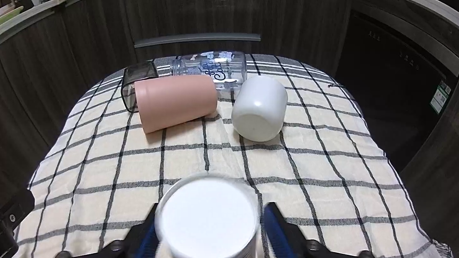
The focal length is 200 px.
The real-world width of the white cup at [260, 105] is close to 61 mm.
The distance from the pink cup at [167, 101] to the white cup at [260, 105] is 111 mm.
